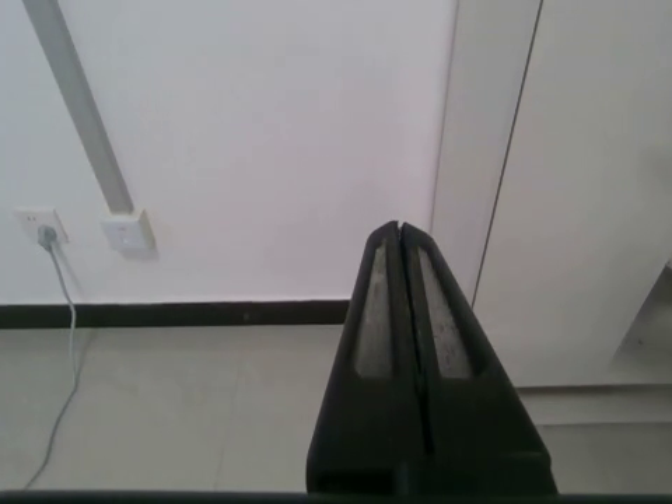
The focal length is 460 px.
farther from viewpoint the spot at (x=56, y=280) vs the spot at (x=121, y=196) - The spot at (x=56, y=280)
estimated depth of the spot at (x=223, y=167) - 84.1 centimeters
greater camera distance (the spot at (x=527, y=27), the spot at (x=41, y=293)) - The spot at (x=41, y=293)
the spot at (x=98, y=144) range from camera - 80.1 centimeters
